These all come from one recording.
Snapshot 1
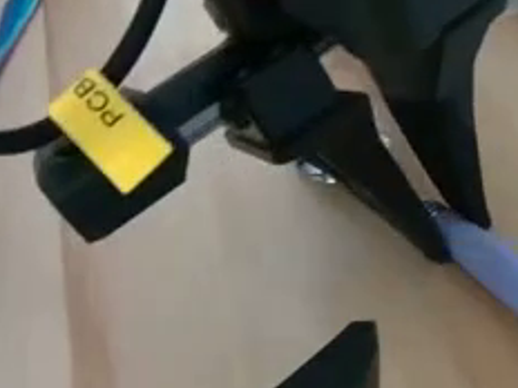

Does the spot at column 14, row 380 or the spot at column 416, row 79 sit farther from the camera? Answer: The spot at column 14, row 380
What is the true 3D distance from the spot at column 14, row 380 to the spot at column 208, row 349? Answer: Around 7.0 cm
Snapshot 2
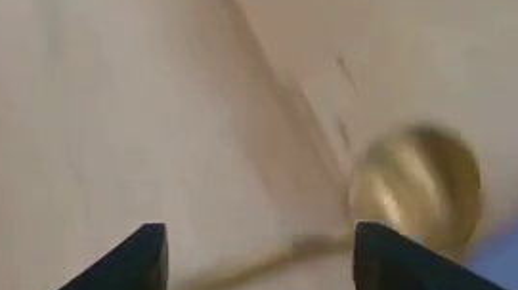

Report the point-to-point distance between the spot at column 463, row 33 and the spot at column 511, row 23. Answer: Around 1.5 cm
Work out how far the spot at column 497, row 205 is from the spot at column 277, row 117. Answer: Around 7.3 cm
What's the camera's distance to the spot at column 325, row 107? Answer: Around 20.8 cm
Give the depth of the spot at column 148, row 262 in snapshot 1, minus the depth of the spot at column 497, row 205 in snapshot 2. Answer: 10.0 cm
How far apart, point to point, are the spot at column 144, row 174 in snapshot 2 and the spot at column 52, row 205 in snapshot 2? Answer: Around 3.6 cm
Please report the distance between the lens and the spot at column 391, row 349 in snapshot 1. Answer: Around 22.5 cm
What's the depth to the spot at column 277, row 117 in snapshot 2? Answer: Around 21.0 cm
